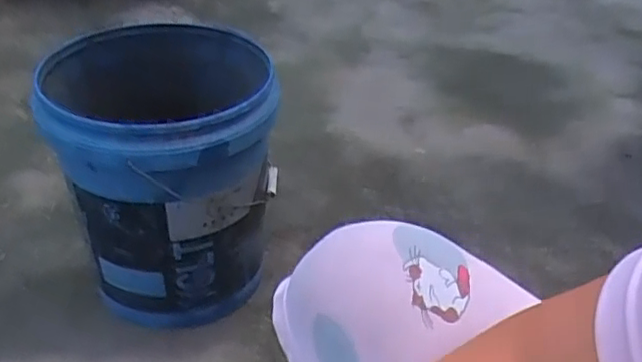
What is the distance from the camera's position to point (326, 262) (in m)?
0.41

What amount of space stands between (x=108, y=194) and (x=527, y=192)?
901 mm

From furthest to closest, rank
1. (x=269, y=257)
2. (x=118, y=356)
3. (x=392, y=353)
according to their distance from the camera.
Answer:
(x=269, y=257)
(x=118, y=356)
(x=392, y=353)

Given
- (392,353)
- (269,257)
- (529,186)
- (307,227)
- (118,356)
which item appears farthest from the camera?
(529,186)

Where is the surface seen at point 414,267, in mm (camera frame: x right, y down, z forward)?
(58, 53, 381)

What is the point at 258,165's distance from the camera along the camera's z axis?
2.907 feet

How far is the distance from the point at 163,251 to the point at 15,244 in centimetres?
39.5

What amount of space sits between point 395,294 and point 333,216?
35.41 inches

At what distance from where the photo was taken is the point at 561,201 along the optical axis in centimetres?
130.0

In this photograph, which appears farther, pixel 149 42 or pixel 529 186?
pixel 529 186

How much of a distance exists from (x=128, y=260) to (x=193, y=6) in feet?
4.22

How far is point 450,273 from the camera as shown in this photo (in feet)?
1.27

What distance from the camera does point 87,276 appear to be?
102.7 centimetres

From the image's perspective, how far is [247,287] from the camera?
3.330ft

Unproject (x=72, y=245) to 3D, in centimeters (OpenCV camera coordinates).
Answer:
(-42.7, 11.0, 108.5)

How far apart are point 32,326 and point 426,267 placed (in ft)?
2.55

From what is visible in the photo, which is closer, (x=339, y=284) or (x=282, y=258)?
(x=339, y=284)

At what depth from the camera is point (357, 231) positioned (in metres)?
0.42

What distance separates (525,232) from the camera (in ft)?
4.07

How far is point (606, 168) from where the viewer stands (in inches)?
57.85

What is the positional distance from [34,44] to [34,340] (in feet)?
3.12

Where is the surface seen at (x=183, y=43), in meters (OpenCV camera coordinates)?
(-0.201, -0.200, 0.910)

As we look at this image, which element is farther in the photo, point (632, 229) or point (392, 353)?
point (632, 229)
